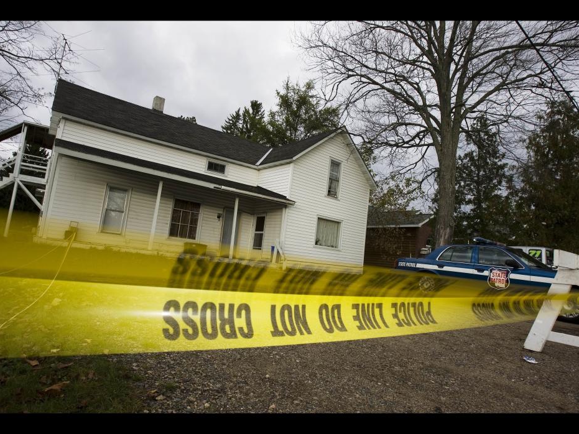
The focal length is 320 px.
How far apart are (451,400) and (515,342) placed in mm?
3249

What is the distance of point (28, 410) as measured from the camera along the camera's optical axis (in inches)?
84.8

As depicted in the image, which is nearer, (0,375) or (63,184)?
(0,375)

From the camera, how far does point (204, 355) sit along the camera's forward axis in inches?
141

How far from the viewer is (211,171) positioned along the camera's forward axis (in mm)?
15266

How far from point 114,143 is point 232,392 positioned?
42.2 ft

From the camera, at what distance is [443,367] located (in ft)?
12.8

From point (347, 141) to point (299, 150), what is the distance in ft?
10.3

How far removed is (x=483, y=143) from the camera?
15932 mm

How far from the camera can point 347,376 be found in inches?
132

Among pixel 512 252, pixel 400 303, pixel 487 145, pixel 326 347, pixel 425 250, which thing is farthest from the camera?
pixel 487 145

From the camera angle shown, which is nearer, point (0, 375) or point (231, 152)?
point (0, 375)

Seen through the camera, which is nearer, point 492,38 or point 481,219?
point 492,38

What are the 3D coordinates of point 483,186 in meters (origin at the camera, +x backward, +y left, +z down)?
(-24.90, -14.99, -2.38)

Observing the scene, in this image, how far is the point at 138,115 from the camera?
15.2m

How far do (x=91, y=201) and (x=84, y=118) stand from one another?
321 centimetres

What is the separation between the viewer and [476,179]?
26.1 m

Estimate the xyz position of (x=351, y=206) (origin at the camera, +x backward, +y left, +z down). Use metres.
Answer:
(-17.30, -3.35, -0.55)

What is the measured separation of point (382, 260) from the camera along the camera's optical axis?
960 inches

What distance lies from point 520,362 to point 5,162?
15.2 m

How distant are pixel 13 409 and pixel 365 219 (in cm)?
1699

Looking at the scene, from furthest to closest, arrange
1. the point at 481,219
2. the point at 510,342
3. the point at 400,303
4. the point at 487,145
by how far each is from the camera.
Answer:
the point at 481,219 > the point at 487,145 > the point at 510,342 > the point at 400,303

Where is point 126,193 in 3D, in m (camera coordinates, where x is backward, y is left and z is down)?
(-12.71, 6.51, -0.93)
